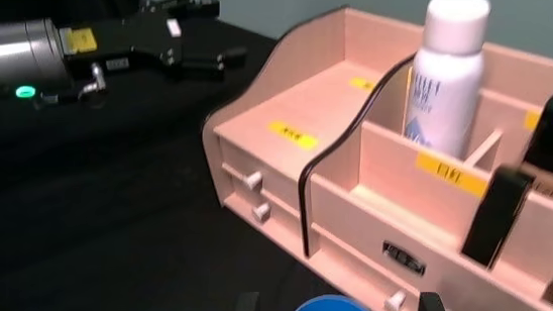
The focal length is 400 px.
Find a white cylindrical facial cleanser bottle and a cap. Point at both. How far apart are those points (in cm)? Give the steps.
White cylindrical facial cleanser bottle: at (449, 62), depth ≈ 23.2 cm
Cap: at (456, 12), depth ≈ 21.9 cm
Offset across the image ≈ 2.4 cm
Depth offset = 23.2 − 21.9 = 1.3 cm
Straight-line distance = √(offset across the image² + depth offset²) = √(2.4² + 1.3²) = 2.7 cm
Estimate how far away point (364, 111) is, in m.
0.291
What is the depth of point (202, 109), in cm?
51.8
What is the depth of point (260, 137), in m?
0.318
